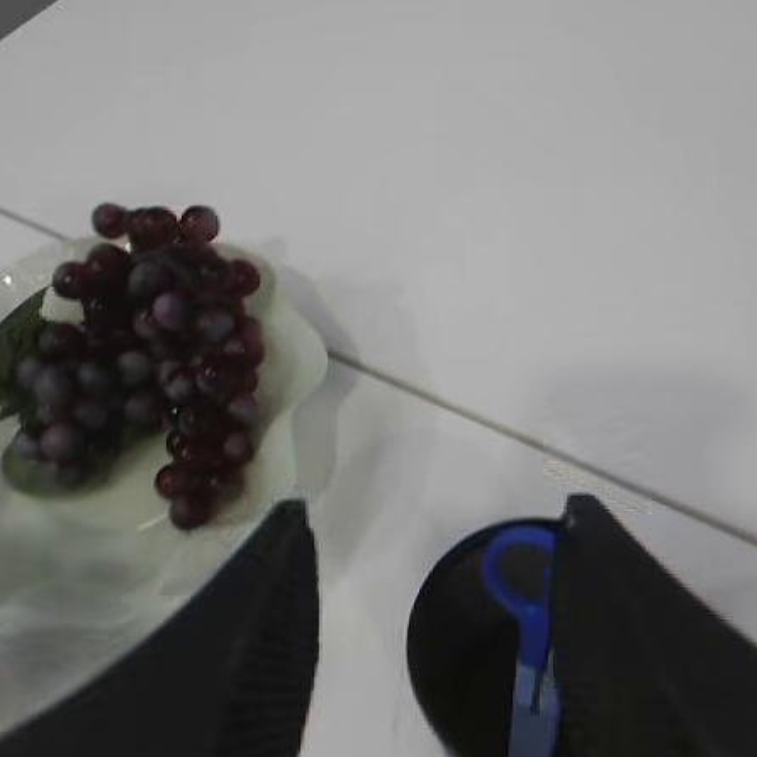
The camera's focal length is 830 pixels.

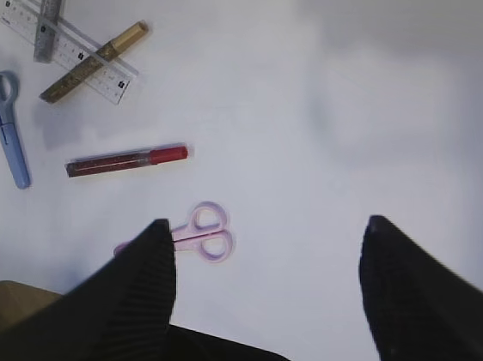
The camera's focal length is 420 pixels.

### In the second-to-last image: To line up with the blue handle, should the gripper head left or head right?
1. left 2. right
2

